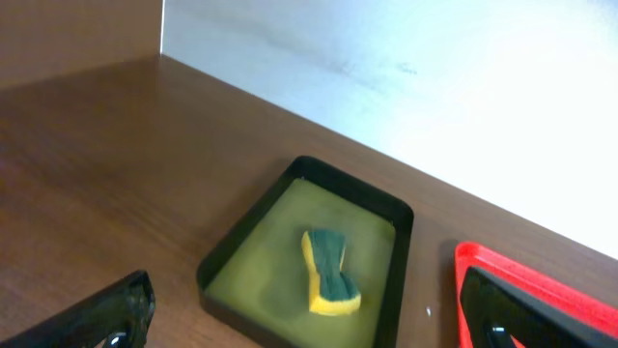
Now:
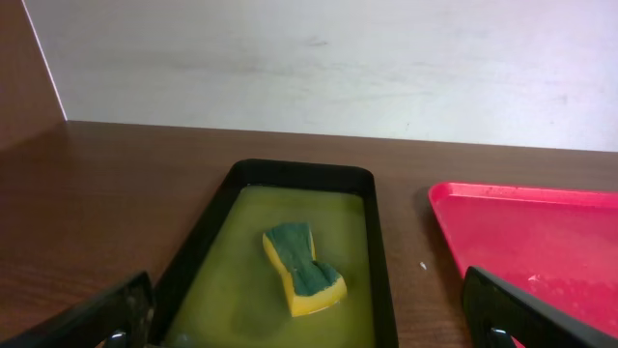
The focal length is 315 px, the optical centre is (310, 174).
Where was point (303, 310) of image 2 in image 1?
[320, 310]
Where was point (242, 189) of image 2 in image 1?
[295, 180]
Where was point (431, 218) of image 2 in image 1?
[449, 271]
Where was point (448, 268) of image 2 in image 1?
[450, 324]
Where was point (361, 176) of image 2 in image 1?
[403, 210]
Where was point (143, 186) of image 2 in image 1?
[213, 143]
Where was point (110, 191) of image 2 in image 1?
[186, 139]
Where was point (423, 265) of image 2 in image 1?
[428, 310]
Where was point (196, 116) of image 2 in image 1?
[272, 92]
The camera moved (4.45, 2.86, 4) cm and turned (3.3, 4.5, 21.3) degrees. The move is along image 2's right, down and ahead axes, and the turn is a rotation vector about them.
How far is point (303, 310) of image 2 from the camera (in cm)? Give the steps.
Match in image 1: (320, 310)
Lens distortion: small
With the camera's turn undone = (320, 310) rotated by (-3.3, -4.5, -21.3) degrees = (349, 322)
Shift in x = 349 - 303 = 46 px
Pixels from centre = 349 - 310 = 39 px
Depth = (focal length * move right - pixels from centre * move ahead) / shift = (315 * 4.45 - 39 * 4) / 46 = (1401.75 - 156) / 46 = 1245.75 / 46 = 27.1 cm
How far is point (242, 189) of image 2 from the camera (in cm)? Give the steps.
Match in image 1: (295, 180)
Lens distortion: small
With the camera's turn undone = (295, 180) rotated by (-3.3, -4.5, -21.3) degrees = (277, 208)
Shift in x = 277 - 242 = 35 px
Pixels from centre = 277 - 310 = -33 px
Depth = (focal length * move right - pixels from centre * move ahead) / shift = (315 * 4.45 - (-33) * 4) / 35 = (1401.75 - (-132)) / 35 = 1533.75 / 35 = 43.8 cm
